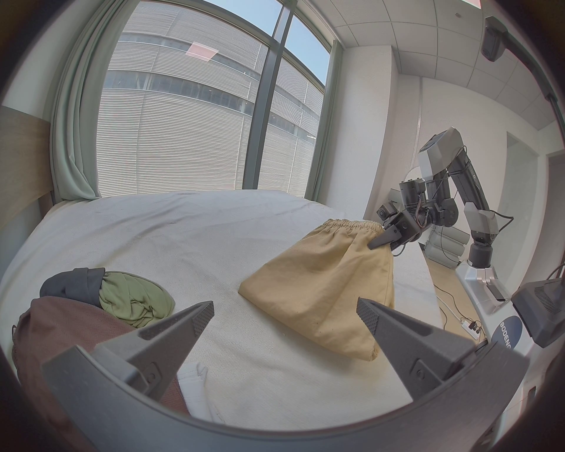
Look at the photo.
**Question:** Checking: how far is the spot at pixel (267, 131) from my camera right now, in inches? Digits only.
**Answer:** 56

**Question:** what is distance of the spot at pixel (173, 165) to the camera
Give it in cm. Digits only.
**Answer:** 96

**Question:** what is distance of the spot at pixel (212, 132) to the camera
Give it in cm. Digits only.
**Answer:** 110

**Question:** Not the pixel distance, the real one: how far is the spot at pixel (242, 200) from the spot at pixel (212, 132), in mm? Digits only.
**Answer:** 728

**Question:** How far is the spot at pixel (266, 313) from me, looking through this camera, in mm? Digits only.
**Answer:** 247

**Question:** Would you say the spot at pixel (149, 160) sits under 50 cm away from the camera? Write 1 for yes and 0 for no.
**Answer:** 0

